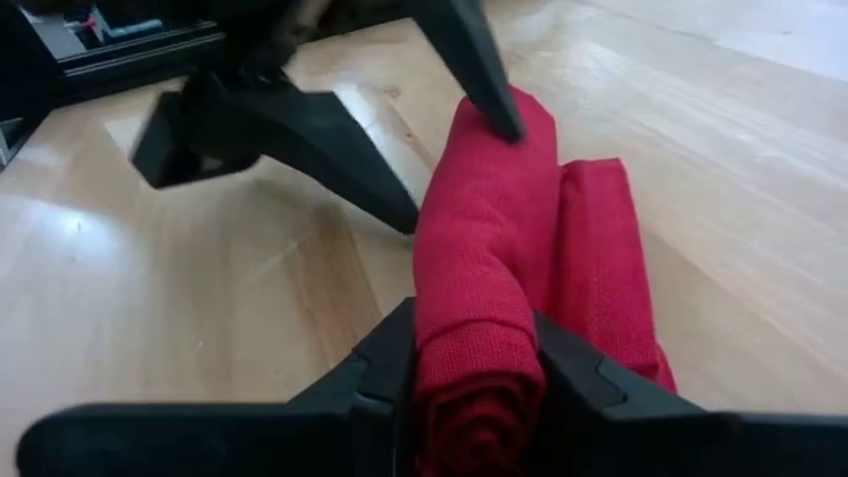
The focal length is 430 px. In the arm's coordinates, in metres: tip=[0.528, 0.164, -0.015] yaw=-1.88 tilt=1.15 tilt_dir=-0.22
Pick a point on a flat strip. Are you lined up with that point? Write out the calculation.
Flat strip: at (603, 252)
Where the gripper would land if lowered straight down: (467, 312)
Gap right in the picture ≈ 0.036 m
Gap up in the picture ≈ 0.012 m
Picture right, in the arm's axes = (cos(yaw), sin(yaw)) = (cos(-1.88), sin(-1.88)) = (-0.304, -0.953)
Picture up, in the arm's axes = (-sin(yaw), cos(yaw)) = (0.953, -0.304)
Move = gap right × picture right + gap up × picture up = 0.036 × (-0.304, -0.953) + 0.012 × (0.953, -0.304) = (0.000, -0.038) m
New position = tip + move = (0.528, 0.164) + (0.000, -0.038) = (0.528, 0.126) m
Distance to move = √(0.000² + (-0.038)²) = 0.038 m
Lined up (within 0.02 m)? 0.038 ≥ 0.02, so no
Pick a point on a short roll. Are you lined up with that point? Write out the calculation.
Short roll: at (480, 252)
Where the gripper would land if lowered straight down: (467, 312)
Gap right in the picture ≈ 0.005 m
Gap up in the picture ≈ -0.004 m
Picture right, in the arm's axes = (cos(yaw), sin(yaw)) = (cos(-1.88), sin(-1.88)) = (-0.304, -0.953)
Picture up, in the arm's axes = (-sin(yaw), cos(yaw)) = (0.953, -0.304)
Move = gap right × picture right + gap up × picture up = 0.005 × (-0.304, -0.953) + (-0.004) × (0.953, -0.304) = (-0.005, -0.004) m
New position = tip + move = (0.528, 0.164) + (-0.005, -0.004) = (0.523, 0.160) m
Distance to move = √((-0.005)² + (-0.004)²) = 0.006 m
Lined up (within 0.02 m)? 0.006 < 0.02, so yes
